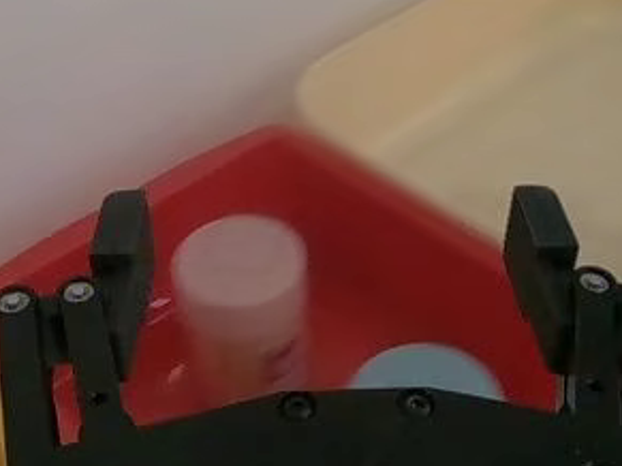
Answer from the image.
(1) What is the depth value of point (610, 26)?
Solution: 621 millimeters
(2) Where along the depth axis is point (199, 458), counting from the camera?
Solution: 108 millimeters
(3) What's the as-the-crow-flies distance from point (174, 370) to point (610, 26)?
Solution: 427 millimeters
